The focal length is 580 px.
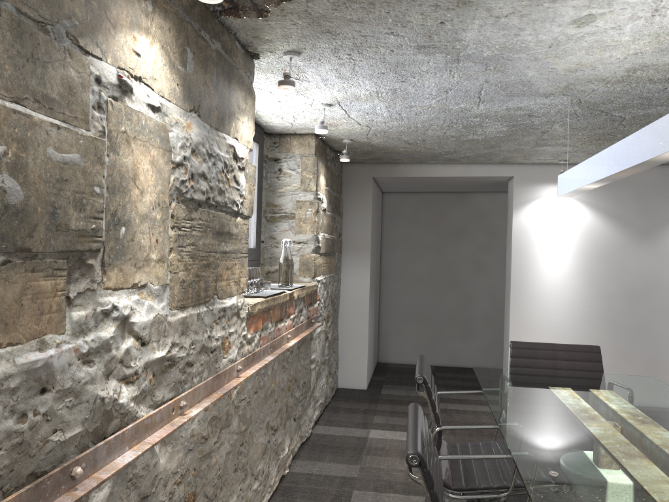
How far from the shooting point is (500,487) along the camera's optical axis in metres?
2.18

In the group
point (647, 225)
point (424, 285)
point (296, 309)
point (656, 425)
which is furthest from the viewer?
point (424, 285)

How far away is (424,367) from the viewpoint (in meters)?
2.44

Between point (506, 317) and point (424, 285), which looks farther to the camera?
point (424, 285)

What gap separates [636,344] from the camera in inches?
202

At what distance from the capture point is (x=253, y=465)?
269 centimetres

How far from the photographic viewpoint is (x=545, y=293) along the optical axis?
525 centimetres

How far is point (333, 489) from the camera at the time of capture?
318 centimetres

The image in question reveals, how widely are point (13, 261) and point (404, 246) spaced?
5.89m

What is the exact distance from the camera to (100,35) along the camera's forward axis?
1347 millimetres

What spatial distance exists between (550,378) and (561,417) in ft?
2.40

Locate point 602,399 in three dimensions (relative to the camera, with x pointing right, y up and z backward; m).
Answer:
(1.14, -0.63, -2.48)

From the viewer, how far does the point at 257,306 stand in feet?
8.59

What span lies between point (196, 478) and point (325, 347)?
2626 millimetres

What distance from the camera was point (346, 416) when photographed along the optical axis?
4578mm

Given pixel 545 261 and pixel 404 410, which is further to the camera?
pixel 545 261

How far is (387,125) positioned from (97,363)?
2.86 m

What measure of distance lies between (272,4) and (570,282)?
414cm

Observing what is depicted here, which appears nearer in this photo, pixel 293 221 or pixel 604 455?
pixel 604 455

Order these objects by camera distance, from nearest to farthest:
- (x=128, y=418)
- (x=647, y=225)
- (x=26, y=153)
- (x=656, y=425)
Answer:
(x=26, y=153), (x=128, y=418), (x=656, y=425), (x=647, y=225)

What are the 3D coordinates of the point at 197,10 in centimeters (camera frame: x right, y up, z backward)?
(-45, 80, -192)

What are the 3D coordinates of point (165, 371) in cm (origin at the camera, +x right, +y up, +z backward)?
(-51, -36, -175)

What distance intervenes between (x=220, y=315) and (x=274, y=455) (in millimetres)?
1218
